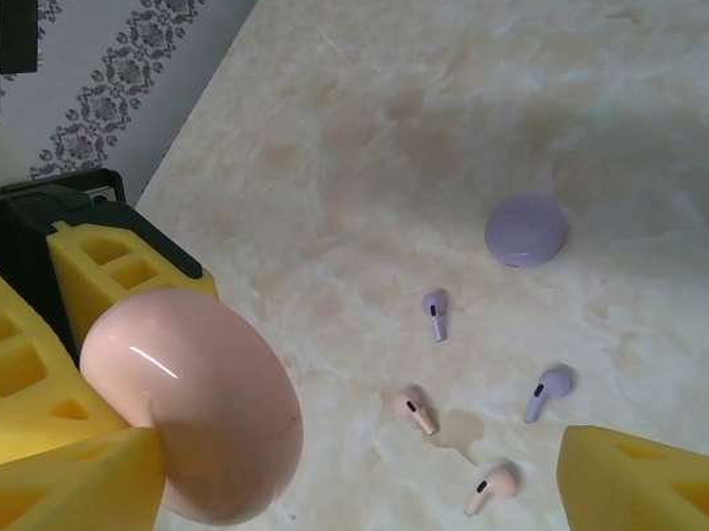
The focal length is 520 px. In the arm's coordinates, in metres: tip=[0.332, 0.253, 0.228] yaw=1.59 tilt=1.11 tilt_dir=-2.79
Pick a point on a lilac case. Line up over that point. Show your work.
Lilac case: at (525, 228)
Where the gripper would land: (604, 524)
Error right in the picture ≈ -0.003 m
Error up in the picture ≈ 0.161 m
Picture right, in the arm's axes = (cos(yaw), sin(yaw)) = (cos(1.59), sin(1.59)) = (-0.019, 1.000)
Picture up, in the arm's axes = (-sin(yaw), cos(yaw)) = (-1.000, -0.019)
Move = error right × picture right + error up × picture up = -0.003 × (-0.019, 1.000) + 0.161 × (-1.000, -0.019) = (-0.161, -0.006) m
New position = tip + move = (0.332, 0.253) + (-0.161, -0.006) = (0.171, 0.247) m
Distance to move = √((-0.161)² + (-0.006)²) = 0.161 m
Lined up already (within 0.02 m)? 0.161 ≥ 0.02, so no
